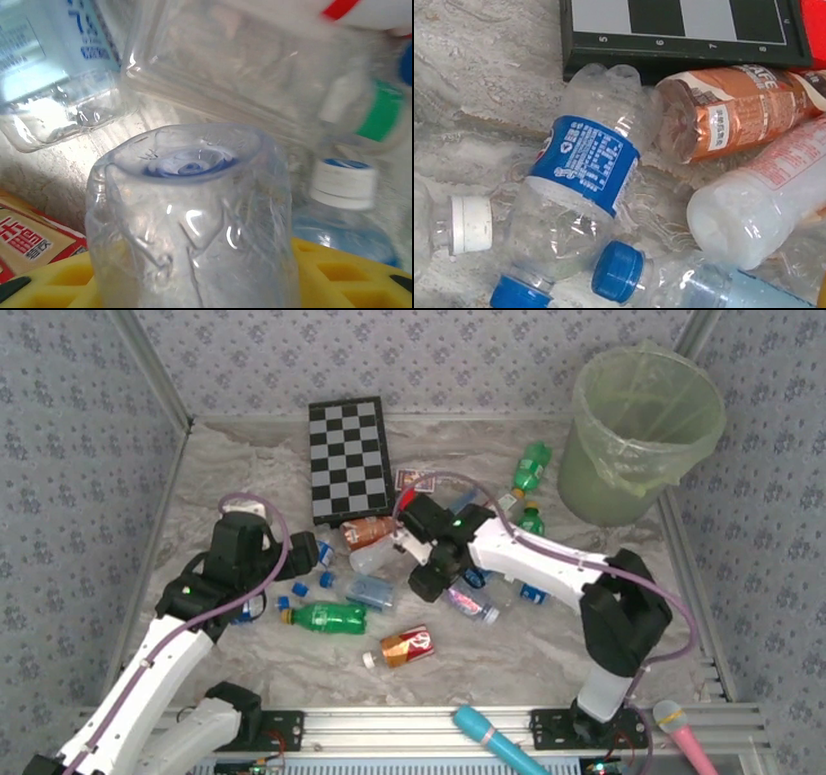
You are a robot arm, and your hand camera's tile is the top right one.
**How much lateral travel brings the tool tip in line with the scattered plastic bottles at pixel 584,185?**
Relative to the jaws, the side-to-side position of the scattered plastic bottles at pixel 584,185 is 6 millimeters to the left.

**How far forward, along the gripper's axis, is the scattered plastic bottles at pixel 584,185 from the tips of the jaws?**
The scattered plastic bottles at pixel 584,185 lies ahead of the gripper tips, along the gripper axis, by 134 millimeters.

